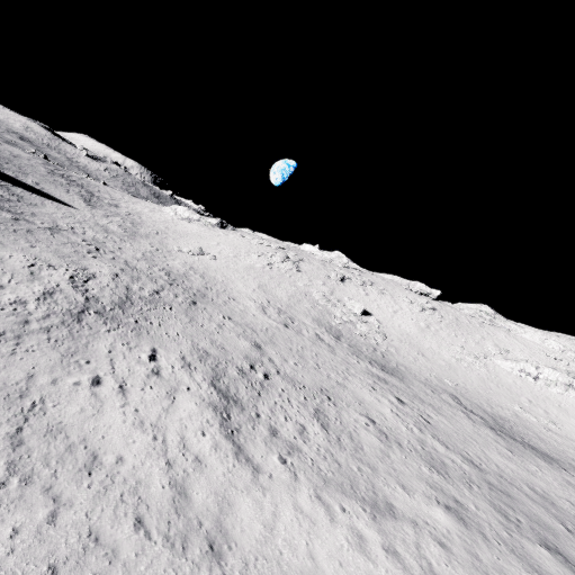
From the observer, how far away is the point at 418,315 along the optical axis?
163 ft

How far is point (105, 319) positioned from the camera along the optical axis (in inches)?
735

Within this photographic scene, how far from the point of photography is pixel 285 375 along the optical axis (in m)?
21.0

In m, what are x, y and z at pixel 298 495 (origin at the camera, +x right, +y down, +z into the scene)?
(0.37, 6.98, 12.14)

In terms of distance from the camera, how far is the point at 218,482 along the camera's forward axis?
11.5 m

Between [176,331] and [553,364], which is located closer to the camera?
[176,331]

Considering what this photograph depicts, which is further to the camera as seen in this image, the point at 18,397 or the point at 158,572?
the point at 18,397

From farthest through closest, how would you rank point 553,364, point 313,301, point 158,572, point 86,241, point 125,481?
1. point 553,364
2. point 313,301
3. point 86,241
4. point 125,481
5. point 158,572

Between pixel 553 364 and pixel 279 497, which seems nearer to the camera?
pixel 279 497

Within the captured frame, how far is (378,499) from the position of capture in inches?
525

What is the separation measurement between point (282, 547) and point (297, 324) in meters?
24.1

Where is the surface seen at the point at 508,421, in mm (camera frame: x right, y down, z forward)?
(18853, 11461, 30956)

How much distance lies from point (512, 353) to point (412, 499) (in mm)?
40804

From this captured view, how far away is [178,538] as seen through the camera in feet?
30.0

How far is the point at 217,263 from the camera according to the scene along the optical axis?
148 ft

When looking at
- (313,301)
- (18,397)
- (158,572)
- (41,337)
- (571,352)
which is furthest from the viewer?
(571,352)

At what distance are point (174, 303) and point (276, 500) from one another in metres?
16.5

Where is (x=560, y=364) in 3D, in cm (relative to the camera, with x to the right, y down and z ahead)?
(3563, 999, 4711)

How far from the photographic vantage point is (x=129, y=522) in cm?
902

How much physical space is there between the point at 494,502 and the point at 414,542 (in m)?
6.49

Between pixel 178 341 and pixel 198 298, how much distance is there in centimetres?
920

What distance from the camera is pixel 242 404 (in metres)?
16.3

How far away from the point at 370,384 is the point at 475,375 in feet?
67.0
